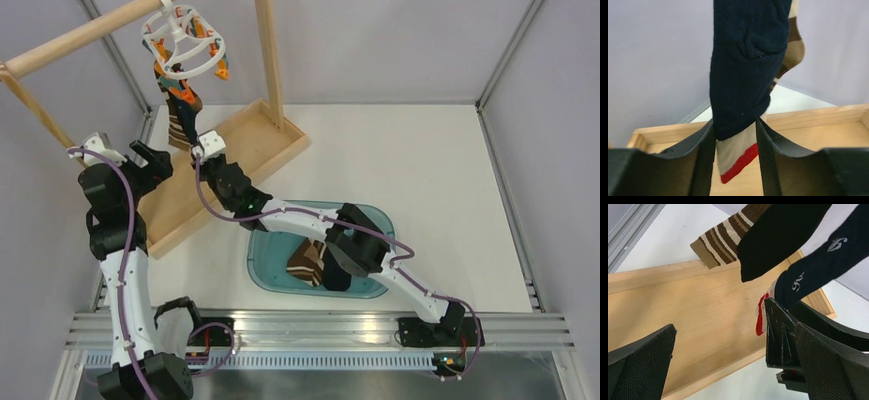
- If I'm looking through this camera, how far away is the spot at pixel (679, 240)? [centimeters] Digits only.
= 48.2
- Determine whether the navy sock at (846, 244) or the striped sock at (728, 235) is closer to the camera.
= navy sock
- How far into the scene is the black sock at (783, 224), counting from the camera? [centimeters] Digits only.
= 25.7
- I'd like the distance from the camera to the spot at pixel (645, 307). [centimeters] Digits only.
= 38.5
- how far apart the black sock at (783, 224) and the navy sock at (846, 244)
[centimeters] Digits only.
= 10.0
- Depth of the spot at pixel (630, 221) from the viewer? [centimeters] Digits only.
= 48.0
